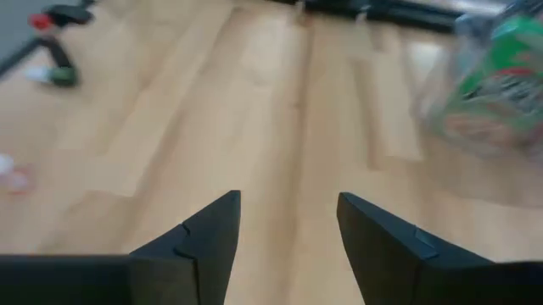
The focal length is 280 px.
Depth reading at the point at <283, 185>?
About 25.5 centimeters
Depth reading at the point at <334, 181>?
About 26.3 centimeters
Depth reading at the point at <411, 153>?
About 29.7 centimeters
Depth reading at the point at <47, 144>?
About 25.1 centimeters
Depth reading at the point at <352, 258>?
About 9.3 centimeters
Depth reading at the point at <388, 246>?
About 7.0 centimeters
Please determine how far apart the point at <388, 246> and the point at <352, 258> are.
About 2.6 centimeters
Distance of the point at <378, 36> from the lens?
About 44.9 centimeters
